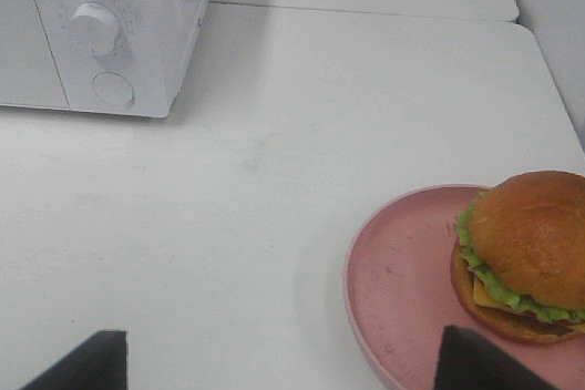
pink plate position in the image: (404, 280)
distance from fingertips to the burger: 0.267 m
